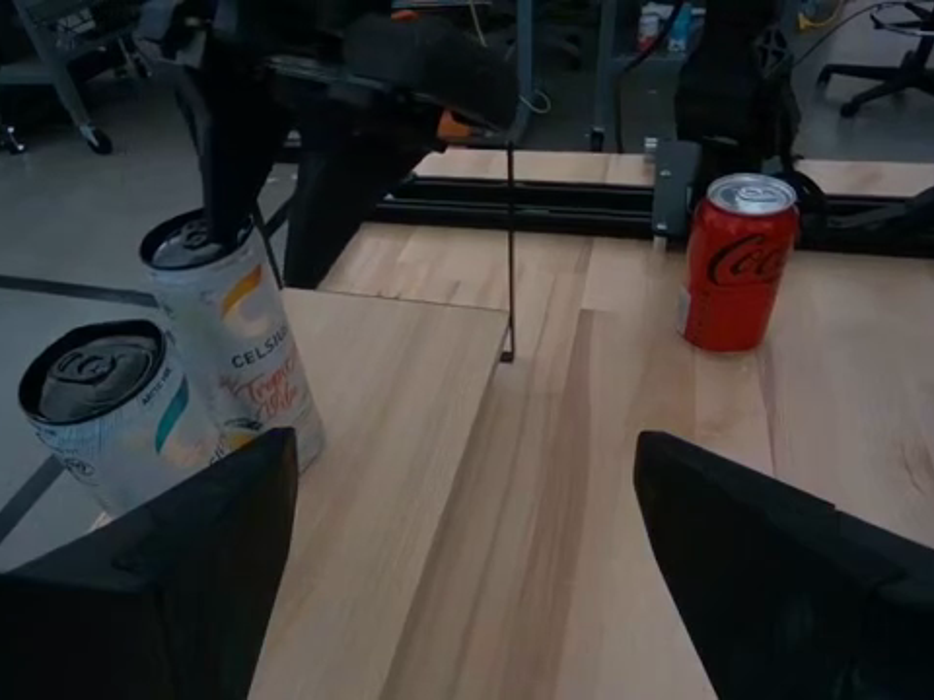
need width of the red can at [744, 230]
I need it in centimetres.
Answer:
6.1 centimetres
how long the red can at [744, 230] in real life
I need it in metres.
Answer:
0.131 metres
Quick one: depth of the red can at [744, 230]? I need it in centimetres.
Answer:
40.7 centimetres
